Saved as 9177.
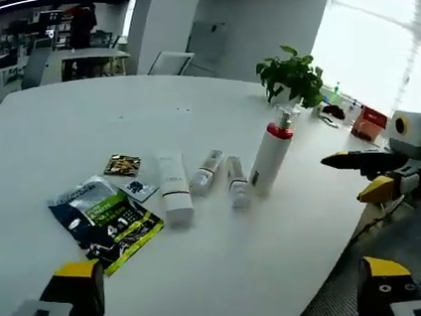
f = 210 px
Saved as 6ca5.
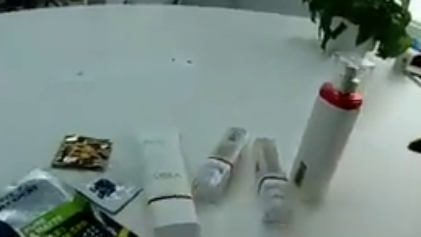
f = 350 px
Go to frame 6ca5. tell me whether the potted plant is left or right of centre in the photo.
Right.
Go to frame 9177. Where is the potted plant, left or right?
Right.
